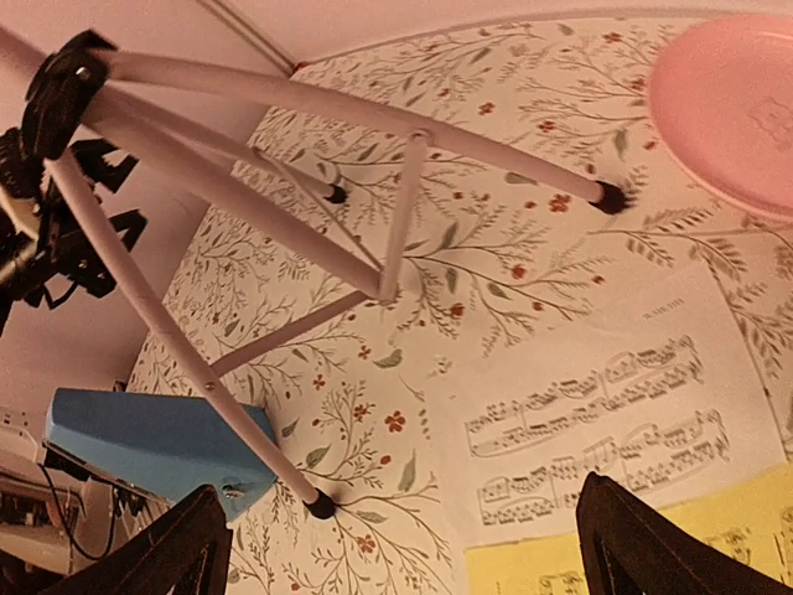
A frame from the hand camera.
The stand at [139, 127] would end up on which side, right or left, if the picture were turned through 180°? right
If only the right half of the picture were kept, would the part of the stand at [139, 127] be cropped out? yes
